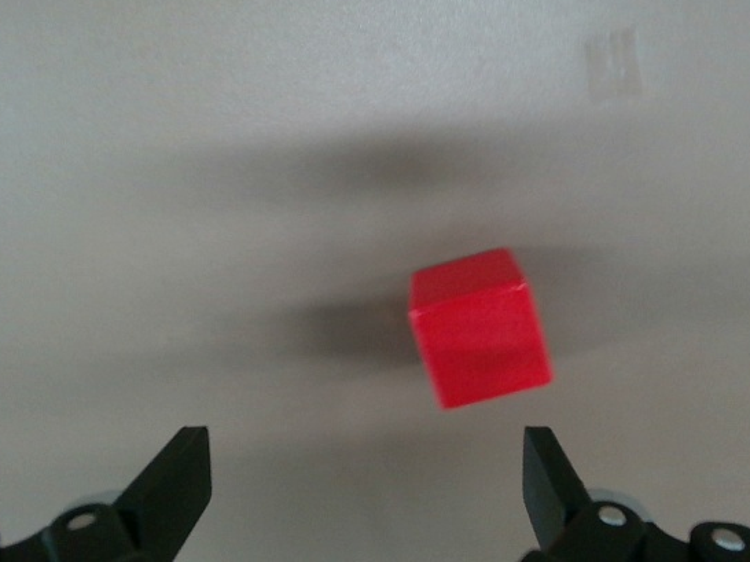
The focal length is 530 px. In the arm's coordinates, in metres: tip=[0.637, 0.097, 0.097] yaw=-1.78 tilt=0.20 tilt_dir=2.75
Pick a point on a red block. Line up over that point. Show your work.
Red block: pixel (481, 327)
Going straight down, the gripper lands at: (387, 306)
Error right in the image ≈ 0.040 m
Error up in the image ≈ 0.010 m, ignoring height (the point only appears below the landing spot because of the viewpoint)
Image right, in the arm's axes = (cos(yaw), sin(yaw)) = (cos(-1.78), sin(-1.78)) = (-0.208, -0.978)
Image up, in the arm's axes = (-sin(yaw), cos(yaw)) = (0.978, -0.208)
Move = error right · image right + error up · image up = 0.040 · (-0.208, -0.978) + 0.010 · (0.978, -0.208) = (0.001, -0.041) m
New position = tip + move = (0.637, 0.097) + (0.001, -0.041) = (0.638, 0.056) m
Distance to move = √(0.001² + (-0.041)²) = 0.041 m
Lined up already (within 0.02 m)? 0.041 ≥ 0.02, so no
